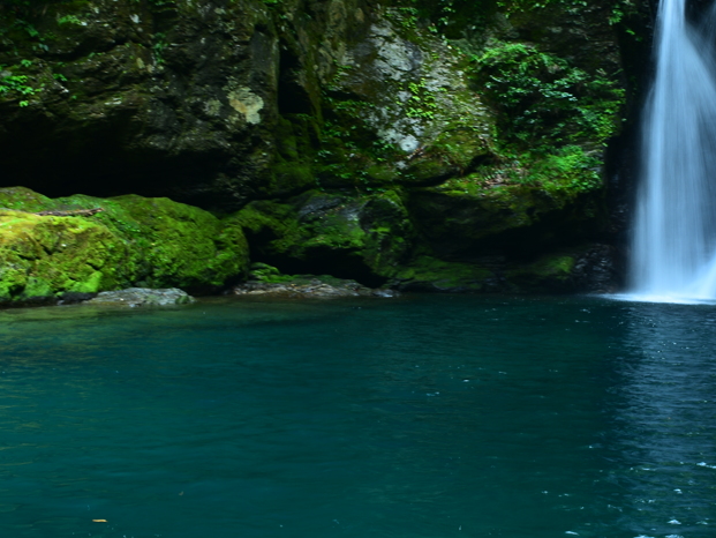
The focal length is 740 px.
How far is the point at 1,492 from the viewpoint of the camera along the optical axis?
4.10 metres

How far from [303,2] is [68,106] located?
6475mm

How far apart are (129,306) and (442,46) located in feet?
37.6

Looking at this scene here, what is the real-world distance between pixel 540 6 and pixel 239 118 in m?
8.83

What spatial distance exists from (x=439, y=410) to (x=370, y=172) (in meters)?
12.0

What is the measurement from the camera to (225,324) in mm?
10384

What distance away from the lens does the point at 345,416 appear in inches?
222

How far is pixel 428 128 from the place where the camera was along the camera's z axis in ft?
58.9

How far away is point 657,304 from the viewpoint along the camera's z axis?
14.3 metres

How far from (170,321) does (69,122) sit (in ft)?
18.3

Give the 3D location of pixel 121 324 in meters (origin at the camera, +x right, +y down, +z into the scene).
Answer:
(-3.09, 0.72, 10.06)

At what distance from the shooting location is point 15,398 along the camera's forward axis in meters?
6.02

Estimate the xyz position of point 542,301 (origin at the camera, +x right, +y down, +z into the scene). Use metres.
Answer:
(3.73, 0.66, 14.76)

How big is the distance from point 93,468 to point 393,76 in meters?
15.5

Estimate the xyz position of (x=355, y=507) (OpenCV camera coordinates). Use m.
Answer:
(-0.01, 1.21, 3.85)

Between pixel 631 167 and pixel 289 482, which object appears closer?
pixel 289 482

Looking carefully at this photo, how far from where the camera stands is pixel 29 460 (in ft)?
15.1

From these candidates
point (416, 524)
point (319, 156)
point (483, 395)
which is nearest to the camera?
point (416, 524)

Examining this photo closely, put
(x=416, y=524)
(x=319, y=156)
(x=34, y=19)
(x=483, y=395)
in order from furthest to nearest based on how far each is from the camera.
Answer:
(x=319, y=156)
(x=34, y=19)
(x=483, y=395)
(x=416, y=524)

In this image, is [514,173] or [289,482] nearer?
[289,482]

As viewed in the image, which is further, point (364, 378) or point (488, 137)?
point (488, 137)

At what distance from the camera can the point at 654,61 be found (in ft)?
62.3

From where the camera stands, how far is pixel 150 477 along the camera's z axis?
14.2ft
